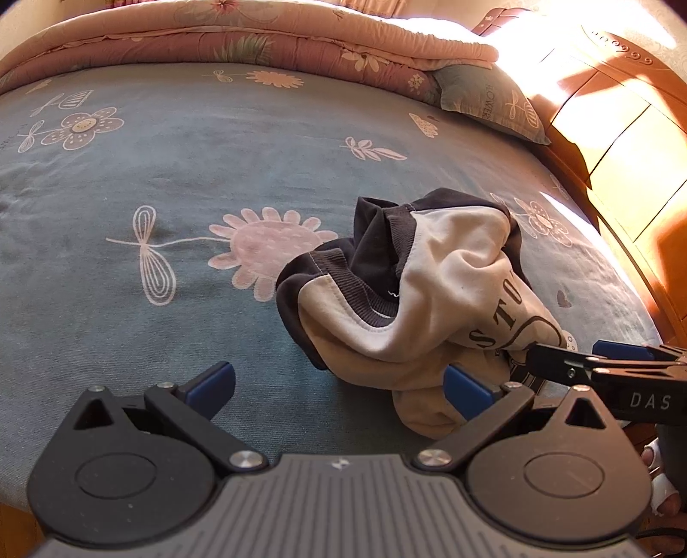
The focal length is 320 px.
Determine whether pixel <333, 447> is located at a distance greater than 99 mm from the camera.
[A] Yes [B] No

[A]

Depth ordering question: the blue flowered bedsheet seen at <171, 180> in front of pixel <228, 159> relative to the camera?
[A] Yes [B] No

[A]

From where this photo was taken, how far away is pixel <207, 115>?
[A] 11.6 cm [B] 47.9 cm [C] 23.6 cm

[B]

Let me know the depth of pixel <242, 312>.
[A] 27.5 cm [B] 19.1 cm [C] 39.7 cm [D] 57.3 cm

[A]

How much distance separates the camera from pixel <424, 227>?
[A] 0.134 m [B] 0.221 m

[B]

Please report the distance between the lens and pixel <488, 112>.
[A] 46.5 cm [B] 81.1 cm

[B]

